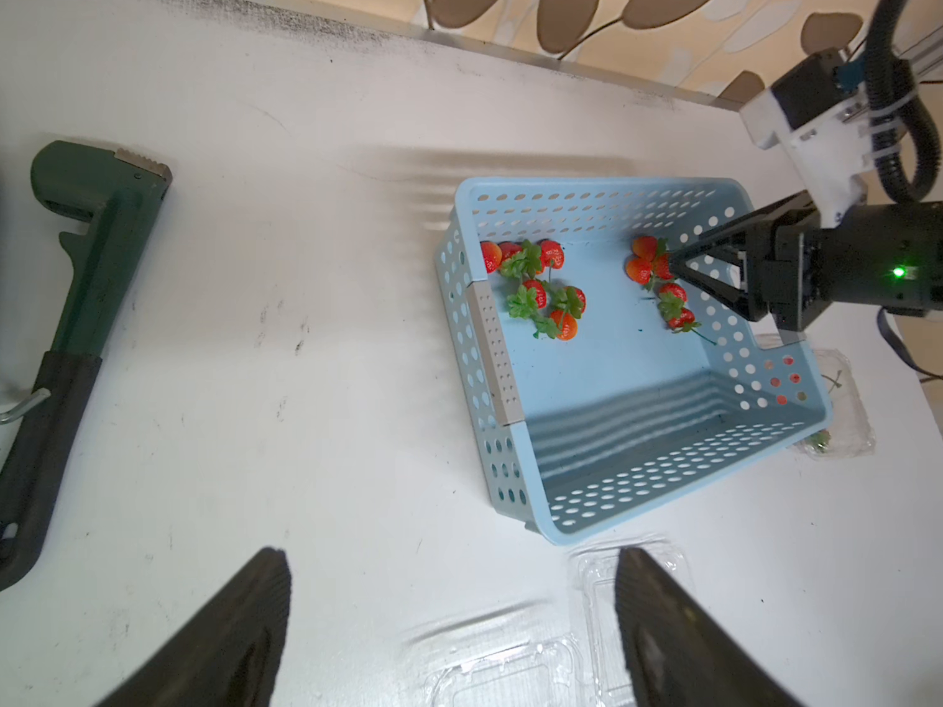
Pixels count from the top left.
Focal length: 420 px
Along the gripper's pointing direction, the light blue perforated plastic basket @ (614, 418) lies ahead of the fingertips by 22.3cm.
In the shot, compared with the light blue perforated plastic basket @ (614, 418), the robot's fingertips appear lower.
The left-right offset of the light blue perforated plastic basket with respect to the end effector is 13.8cm to the right.
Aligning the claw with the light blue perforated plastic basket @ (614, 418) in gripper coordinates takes 13.8cm to the right and 13.5cm down.
